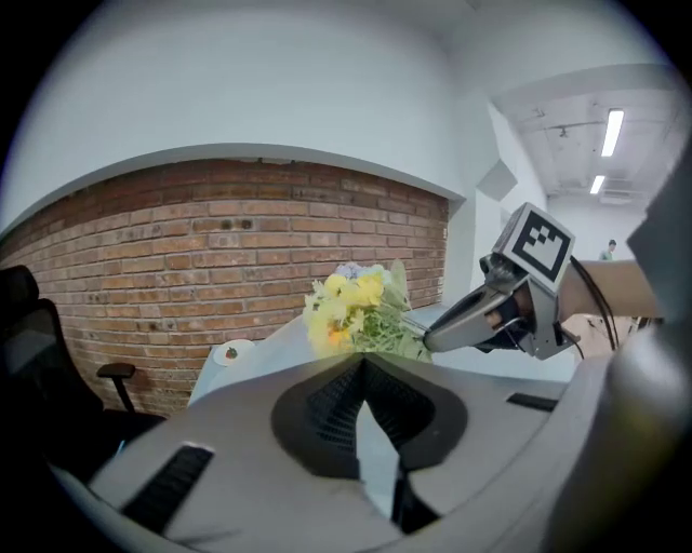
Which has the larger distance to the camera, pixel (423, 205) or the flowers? pixel (423, 205)
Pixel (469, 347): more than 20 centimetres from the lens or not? yep
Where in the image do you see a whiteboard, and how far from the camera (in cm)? not found
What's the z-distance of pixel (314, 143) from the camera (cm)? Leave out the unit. 41.1
